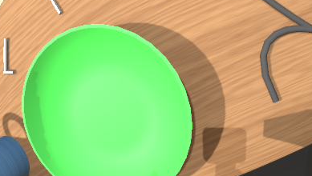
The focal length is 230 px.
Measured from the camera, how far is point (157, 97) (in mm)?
222

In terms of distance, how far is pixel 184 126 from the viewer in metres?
0.20

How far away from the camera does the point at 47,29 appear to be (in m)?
0.24

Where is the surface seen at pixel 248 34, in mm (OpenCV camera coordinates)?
(85, -53, 204)

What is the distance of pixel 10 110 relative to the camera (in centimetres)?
27.2

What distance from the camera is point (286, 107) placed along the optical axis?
0.21m

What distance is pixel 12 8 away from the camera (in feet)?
0.80

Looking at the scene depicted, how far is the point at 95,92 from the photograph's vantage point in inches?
9.40

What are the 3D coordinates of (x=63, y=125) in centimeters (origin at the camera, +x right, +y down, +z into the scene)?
(-10.7, 3.9, 25.0)

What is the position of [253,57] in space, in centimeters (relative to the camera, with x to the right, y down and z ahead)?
(9.1, -3.1, 20.7)

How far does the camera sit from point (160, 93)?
0.716 feet

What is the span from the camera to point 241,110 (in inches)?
8.60
